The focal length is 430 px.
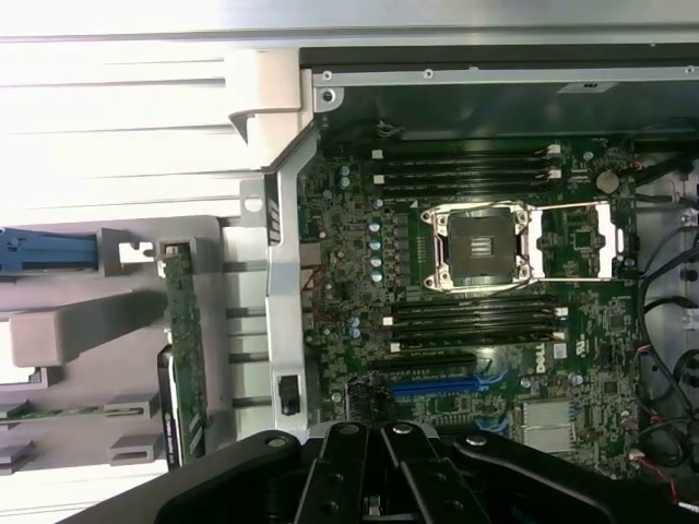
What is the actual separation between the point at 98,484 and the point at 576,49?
473 mm

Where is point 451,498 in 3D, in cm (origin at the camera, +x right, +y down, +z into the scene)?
(1.9, 4.2, 7.7)

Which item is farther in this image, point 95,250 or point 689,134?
point 689,134

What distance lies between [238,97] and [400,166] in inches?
7.01

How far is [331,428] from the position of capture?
4.34 inches

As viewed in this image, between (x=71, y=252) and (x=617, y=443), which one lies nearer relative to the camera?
(x=71, y=252)

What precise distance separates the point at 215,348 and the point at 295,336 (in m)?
0.187

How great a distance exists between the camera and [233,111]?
8.19 inches

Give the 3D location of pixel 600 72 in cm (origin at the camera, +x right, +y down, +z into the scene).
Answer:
(12.7, -9.8, 21.4)

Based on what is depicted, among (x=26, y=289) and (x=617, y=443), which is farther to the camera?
(x=617, y=443)

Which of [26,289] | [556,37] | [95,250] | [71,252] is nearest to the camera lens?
[71,252]

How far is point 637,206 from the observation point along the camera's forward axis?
0.387 metres

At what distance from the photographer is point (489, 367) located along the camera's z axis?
14.59 inches

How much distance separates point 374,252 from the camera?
360mm

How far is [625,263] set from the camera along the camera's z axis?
1.230 feet

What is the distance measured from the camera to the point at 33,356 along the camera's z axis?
22.4 cm

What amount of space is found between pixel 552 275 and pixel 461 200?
103 mm

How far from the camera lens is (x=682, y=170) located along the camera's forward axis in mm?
393

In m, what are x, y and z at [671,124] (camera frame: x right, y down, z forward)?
(0.261, -0.115, 0.344)

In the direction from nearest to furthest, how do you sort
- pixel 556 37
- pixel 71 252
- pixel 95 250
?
pixel 71 252
pixel 95 250
pixel 556 37

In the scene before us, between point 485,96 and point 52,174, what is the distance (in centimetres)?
35.0

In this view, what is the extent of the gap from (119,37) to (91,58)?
3.0cm

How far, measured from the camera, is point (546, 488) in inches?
3.38
